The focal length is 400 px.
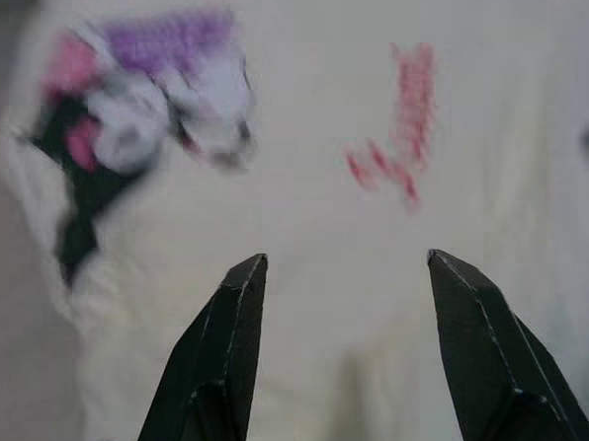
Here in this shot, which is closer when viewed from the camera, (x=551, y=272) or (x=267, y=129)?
(x=551, y=272)

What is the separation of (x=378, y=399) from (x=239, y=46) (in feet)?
0.943

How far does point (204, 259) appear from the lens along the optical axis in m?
0.248

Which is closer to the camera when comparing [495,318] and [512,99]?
[495,318]

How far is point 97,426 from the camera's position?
254mm

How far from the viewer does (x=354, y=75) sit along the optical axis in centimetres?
29.8

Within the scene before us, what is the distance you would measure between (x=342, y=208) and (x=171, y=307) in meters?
0.119

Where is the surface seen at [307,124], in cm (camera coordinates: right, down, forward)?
(0.9, -6.6, 27.5)

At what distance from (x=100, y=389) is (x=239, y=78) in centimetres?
24.2

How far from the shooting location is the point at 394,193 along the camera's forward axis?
0.239m

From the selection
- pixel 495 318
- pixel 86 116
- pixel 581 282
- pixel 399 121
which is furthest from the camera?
pixel 86 116

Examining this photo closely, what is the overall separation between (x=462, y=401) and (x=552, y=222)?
0.176m

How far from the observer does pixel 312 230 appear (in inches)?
9.70

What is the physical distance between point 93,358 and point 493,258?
0.266 meters

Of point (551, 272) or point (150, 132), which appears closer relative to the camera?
point (551, 272)

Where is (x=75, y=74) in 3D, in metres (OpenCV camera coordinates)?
(-0.201, -0.135, 0.368)

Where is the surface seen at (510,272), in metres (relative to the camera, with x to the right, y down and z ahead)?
(0.121, 0.029, 0.224)

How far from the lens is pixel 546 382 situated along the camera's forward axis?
0.067 m

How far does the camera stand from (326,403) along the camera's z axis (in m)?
0.229

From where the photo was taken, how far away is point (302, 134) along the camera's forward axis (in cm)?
27.0

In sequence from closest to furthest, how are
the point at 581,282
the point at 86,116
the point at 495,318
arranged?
the point at 495,318, the point at 581,282, the point at 86,116

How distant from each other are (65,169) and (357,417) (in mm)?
295

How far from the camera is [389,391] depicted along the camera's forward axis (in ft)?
0.737
